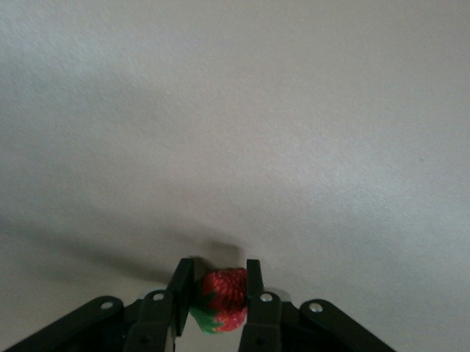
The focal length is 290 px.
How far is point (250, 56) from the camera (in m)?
0.151
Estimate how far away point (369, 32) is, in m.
0.157
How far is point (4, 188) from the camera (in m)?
0.144
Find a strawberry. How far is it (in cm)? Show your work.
Pixel: (217, 308)
Edge pixels: (218, 270), (219, 332)
Size in the image = sqrt((219 - 218)^2 + (332 - 270)^2) = 62 px
Physical size ≈ 3.0 cm
Distance from the camera = focal length * physical size / size in the image = 290 * 3.0 / 62 = 14.0 cm
